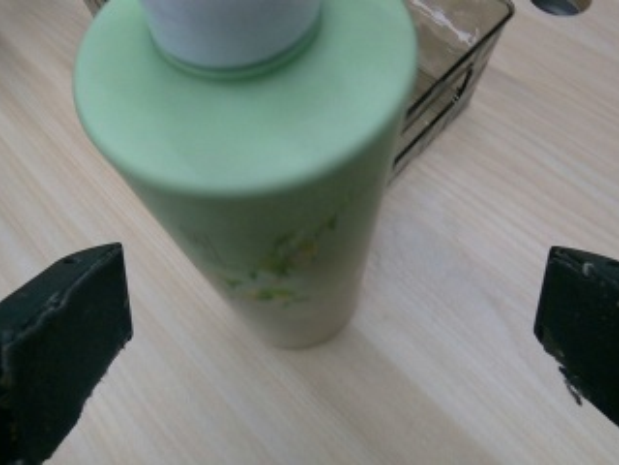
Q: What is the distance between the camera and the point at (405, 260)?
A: 0.265 m.
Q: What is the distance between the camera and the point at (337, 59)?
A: 0.087 m.
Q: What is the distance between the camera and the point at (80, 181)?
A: 0.297 m.
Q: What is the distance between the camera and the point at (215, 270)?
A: 0.124 m.
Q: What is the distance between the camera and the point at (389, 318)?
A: 0.251 m.
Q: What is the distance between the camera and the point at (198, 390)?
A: 0.237 m.
